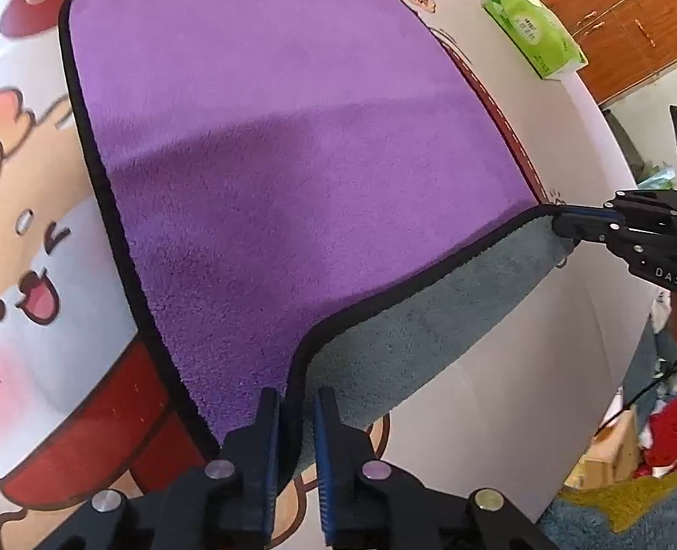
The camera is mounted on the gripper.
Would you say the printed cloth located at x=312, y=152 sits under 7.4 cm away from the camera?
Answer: nope
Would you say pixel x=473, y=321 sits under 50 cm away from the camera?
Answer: yep
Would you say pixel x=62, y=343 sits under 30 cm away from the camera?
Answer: yep
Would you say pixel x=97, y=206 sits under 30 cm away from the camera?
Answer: yep
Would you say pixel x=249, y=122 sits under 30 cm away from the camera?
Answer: yep
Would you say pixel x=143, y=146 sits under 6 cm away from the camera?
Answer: nope
